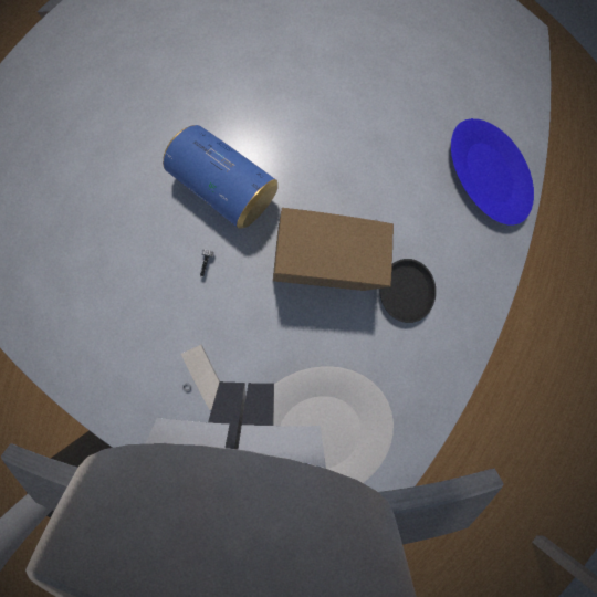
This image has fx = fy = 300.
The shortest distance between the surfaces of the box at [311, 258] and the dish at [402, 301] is 1.6 cm.
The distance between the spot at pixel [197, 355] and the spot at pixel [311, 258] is 17.1 cm.
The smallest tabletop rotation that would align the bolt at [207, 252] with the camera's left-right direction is 77°.
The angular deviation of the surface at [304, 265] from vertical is 90°.
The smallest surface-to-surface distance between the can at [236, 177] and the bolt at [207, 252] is 3.9 cm.
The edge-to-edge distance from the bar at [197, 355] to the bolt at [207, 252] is 7.6 cm.
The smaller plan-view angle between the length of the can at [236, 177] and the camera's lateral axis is 39°.
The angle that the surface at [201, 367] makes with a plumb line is 90°.
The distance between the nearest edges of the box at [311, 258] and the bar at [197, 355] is 10.9 cm.
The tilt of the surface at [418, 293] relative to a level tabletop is 0°.
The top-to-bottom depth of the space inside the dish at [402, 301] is 1.0 cm.
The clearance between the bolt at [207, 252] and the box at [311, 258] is 6.9 cm.
